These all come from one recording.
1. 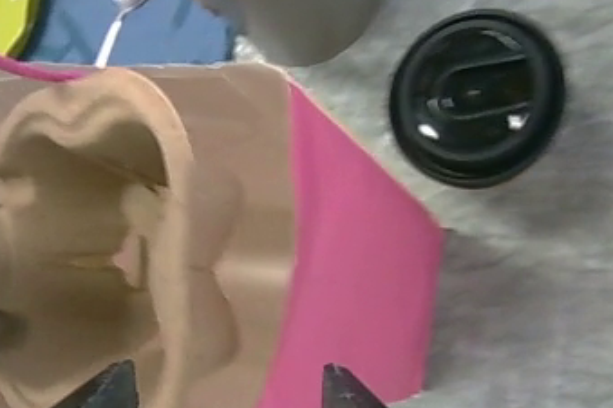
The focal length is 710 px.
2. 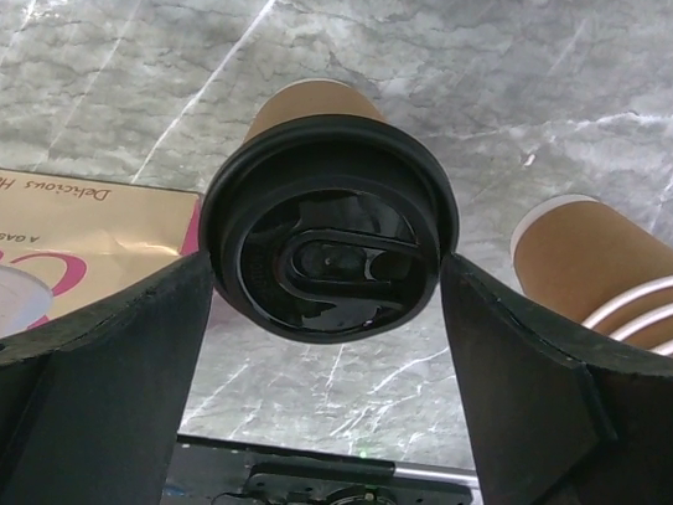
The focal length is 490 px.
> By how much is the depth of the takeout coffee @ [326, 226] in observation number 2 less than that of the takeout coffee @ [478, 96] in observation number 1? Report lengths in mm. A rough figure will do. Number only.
207
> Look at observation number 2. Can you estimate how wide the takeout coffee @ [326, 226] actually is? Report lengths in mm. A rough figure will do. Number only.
78
